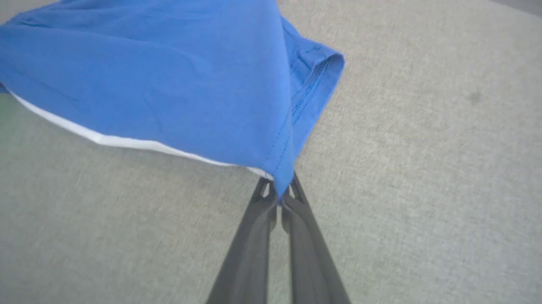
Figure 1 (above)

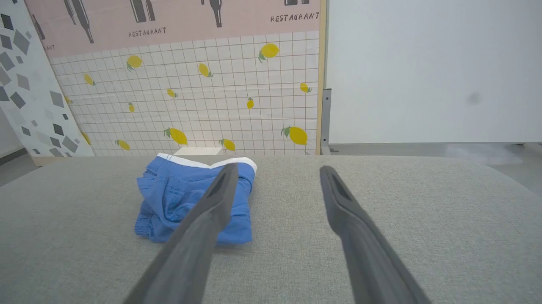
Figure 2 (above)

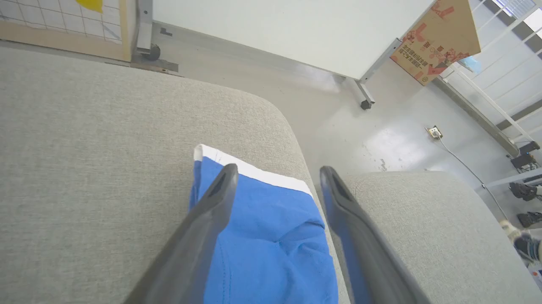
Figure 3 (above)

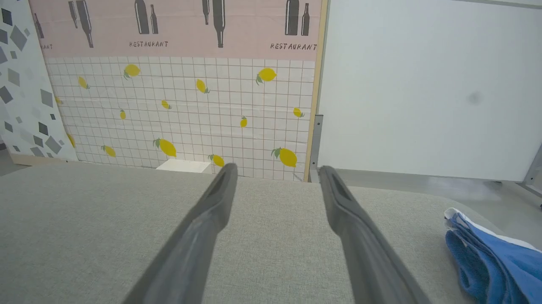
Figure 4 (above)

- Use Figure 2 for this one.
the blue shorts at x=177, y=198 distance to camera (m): 0.237
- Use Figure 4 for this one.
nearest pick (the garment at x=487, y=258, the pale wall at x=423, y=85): garment
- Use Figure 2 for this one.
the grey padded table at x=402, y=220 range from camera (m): 0.260
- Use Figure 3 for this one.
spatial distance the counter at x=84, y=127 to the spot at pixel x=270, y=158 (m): 0.207
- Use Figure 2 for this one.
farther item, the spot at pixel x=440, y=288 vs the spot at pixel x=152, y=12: spot at pixel x=152, y=12
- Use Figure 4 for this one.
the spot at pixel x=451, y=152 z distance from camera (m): 0.998
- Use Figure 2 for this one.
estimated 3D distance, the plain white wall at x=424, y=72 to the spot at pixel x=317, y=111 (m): 0.500
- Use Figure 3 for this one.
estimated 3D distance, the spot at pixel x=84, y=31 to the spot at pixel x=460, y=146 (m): 2.243
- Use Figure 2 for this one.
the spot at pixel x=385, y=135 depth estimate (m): 1.045
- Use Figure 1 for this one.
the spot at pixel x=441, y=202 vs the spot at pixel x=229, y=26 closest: spot at pixel x=441, y=202
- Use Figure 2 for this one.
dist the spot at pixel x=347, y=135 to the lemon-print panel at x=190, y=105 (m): 0.783
